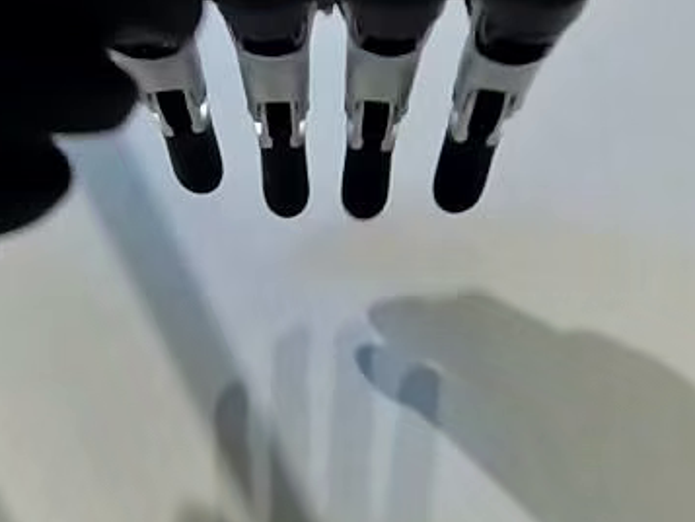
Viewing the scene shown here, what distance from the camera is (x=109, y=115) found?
0.073 meters

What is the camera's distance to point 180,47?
12.9 cm

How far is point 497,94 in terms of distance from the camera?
136mm

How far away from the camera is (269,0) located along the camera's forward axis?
0.286 ft

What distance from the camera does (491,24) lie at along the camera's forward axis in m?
0.116
